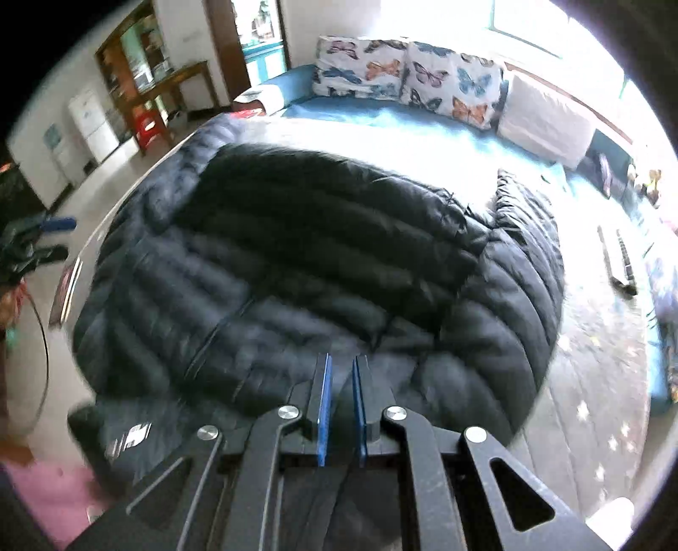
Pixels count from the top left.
**Question:** Which is nearer to the camera, would you say: the point at (493, 101) or the point at (340, 323)?
A. the point at (493, 101)
B. the point at (340, 323)
**Answer:** B. the point at (340, 323)

**Question:** Which is nearer to the camera, would you say: the point at (240, 163) or the point at (407, 253)?
A. the point at (240, 163)
B. the point at (407, 253)
**Answer:** B. the point at (407, 253)

**Question:** Which is nearer to the camera, would you say: the point at (311, 267) or the point at (183, 230)?
A. the point at (311, 267)
B. the point at (183, 230)
**Answer:** A. the point at (311, 267)

**Question:** the depth at the point at (527, 153)?
A. 60cm
B. 90cm
**Answer:** B. 90cm

**Question:** Measure the straight-line distance from the point at (311, 267) to the point at (240, 163).
A. 23cm
B. 32cm
C. 16cm
D. 11cm
**Answer:** C. 16cm

